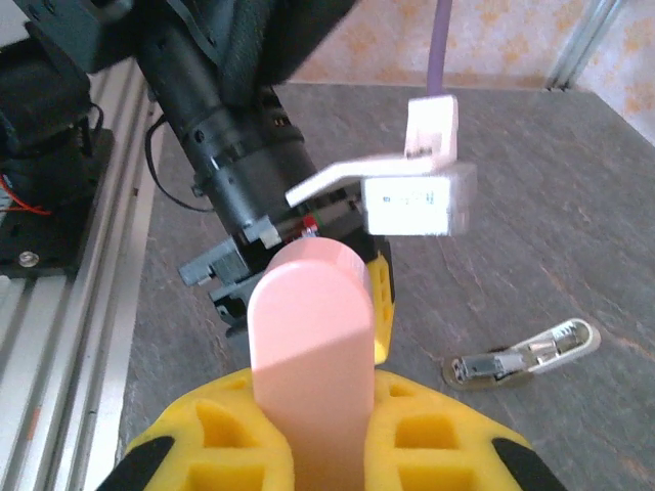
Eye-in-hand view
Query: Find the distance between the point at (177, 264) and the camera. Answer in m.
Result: Maybe 0.356m.
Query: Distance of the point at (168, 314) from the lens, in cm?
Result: It's about 32.3cm away.
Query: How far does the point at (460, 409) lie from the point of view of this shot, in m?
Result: Roughly 0.072m from the viewpoint.
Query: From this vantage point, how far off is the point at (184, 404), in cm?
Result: It's 7.2cm away.
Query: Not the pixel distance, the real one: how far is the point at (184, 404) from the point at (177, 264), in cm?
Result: It's about 30.5cm.
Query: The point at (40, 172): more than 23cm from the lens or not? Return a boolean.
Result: True
